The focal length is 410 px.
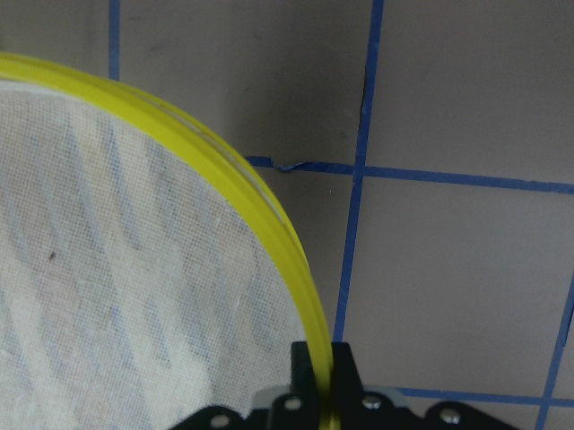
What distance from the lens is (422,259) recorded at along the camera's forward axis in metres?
0.423

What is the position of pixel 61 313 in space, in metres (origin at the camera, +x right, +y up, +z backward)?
(-0.100, -0.044, -0.179)

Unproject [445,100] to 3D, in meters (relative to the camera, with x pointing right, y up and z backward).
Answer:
(0.144, 0.105, -0.391)

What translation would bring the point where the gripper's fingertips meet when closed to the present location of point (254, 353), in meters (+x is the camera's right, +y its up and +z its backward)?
(-0.028, -0.003, -0.025)

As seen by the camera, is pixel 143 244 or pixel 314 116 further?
pixel 314 116

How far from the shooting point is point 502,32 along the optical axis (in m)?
0.378

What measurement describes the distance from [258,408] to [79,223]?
0.344 feet

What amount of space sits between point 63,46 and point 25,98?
0.282m

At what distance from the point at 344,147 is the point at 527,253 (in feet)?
0.713

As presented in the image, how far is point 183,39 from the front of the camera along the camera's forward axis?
380 millimetres

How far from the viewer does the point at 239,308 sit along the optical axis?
18.2cm

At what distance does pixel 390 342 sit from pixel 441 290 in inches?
3.06

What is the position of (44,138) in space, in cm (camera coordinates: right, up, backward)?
(-9.4, 2.8, -15.7)

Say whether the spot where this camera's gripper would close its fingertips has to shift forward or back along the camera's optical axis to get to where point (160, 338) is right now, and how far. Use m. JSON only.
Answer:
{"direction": "forward", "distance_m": 0.025}

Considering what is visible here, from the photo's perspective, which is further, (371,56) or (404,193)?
(404,193)

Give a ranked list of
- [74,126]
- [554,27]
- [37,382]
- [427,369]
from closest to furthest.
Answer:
[74,126]
[37,382]
[554,27]
[427,369]

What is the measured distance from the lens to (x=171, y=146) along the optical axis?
0.418 ft

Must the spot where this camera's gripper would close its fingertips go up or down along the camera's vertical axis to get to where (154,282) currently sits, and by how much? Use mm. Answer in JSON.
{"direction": "up", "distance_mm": 30}

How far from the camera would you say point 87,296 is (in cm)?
17.8

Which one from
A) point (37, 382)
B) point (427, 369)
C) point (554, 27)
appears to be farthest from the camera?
point (427, 369)

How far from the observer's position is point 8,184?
16.2 cm

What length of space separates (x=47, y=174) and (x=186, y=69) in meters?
0.253

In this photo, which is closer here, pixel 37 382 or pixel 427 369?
pixel 37 382

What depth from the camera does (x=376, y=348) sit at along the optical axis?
1.457 feet

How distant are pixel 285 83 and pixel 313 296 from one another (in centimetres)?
28.9

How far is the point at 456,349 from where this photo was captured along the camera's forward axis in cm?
44.4

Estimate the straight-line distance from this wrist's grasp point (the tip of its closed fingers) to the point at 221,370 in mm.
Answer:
54
